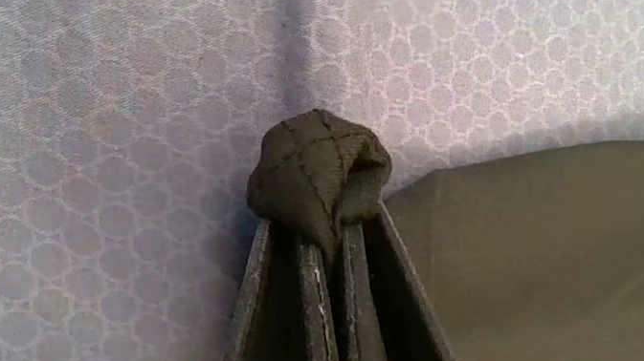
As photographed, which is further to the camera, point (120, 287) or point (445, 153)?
point (445, 153)

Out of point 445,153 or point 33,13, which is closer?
point 33,13

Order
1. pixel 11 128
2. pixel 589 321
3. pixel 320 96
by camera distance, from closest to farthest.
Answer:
pixel 11 128 < pixel 320 96 < pixel 589 321

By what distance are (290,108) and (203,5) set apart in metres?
0.028

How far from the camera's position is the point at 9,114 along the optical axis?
113 mm

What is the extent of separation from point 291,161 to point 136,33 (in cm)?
4.2

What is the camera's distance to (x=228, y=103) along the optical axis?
132 millimetres

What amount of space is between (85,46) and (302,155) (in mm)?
48

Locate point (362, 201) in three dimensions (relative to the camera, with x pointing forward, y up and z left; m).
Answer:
(0.110, -0.004, -0.007)

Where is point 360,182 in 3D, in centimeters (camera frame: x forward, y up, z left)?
(11.4, -0.1, -0.7)

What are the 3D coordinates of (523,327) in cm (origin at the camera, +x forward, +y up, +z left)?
(17.3, -4.0, -5.5)

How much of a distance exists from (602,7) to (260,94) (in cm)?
10.4

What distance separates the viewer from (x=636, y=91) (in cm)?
18.9

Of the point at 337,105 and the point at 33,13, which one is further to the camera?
the point at 337,105

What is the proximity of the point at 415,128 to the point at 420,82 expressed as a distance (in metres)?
0.011

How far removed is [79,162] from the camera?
4.69 inches

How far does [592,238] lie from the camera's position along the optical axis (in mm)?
181

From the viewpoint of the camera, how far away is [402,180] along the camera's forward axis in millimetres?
157

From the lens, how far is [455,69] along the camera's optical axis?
0.159 meters

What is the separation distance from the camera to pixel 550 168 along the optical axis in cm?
17.1

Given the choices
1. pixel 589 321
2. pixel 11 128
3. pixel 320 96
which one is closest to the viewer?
pixel 11 128

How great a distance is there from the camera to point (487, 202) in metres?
0.164
